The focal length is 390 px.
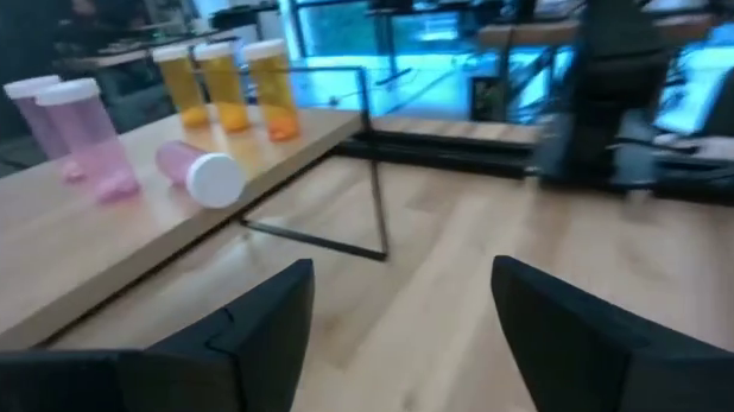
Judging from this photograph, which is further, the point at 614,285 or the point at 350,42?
the point at 350,42

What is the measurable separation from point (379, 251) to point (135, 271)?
250 mm

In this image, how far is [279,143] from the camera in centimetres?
26.2

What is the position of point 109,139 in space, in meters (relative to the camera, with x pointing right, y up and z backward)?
(-0.139, 0.036, -0.206)

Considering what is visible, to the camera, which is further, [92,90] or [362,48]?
[362,48]

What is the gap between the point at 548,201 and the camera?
0.426 m

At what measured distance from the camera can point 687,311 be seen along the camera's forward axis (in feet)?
0.912

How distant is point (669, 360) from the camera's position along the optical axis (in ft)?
0.168

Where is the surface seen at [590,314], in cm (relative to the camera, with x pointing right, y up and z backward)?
(4.1, -2.0, -7.0)

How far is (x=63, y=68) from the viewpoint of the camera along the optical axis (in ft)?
9.603

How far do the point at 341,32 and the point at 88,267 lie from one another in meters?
4.640

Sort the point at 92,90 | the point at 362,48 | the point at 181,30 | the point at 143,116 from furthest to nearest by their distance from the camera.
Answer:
the point at 362,48, the point at 181,30, the point at 143,116, the point at 92,90

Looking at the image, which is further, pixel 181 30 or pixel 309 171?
pixel 181 30

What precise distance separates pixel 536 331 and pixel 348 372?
0.701ft

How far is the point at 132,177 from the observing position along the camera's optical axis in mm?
218

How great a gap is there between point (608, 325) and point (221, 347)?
64 millimetres

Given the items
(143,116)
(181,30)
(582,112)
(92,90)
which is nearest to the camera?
(92,90)

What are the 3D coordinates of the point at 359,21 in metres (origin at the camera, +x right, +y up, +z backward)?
(-0.085, 2.008, -4.194)

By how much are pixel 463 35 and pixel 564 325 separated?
13.328 feet

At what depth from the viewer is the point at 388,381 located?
0.852ft

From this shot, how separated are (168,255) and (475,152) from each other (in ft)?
1.429

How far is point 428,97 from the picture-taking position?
11.068 ft

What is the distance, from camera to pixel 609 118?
1.309 ft
